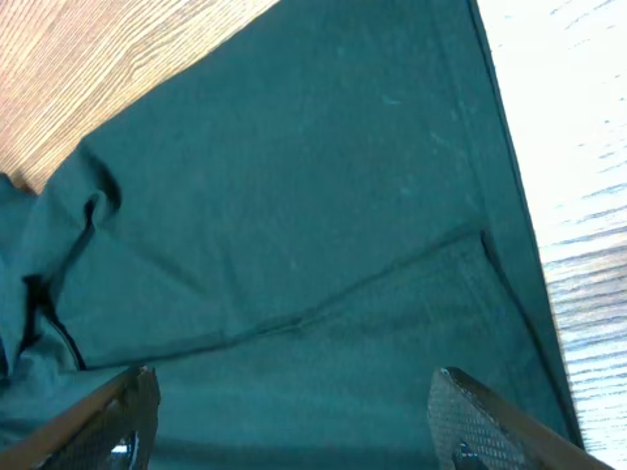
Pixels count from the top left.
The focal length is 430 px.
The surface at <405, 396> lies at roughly 25.7 centimeters from the camera.
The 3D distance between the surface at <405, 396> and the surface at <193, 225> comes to 19.0 centimeters.
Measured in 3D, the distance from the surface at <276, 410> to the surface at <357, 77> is 23.2 centimeters.
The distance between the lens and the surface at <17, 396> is 47.0 centimeters.
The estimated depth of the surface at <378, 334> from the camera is 26.1 centimeters.
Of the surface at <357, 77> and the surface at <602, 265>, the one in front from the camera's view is the surface at <602, 265>.
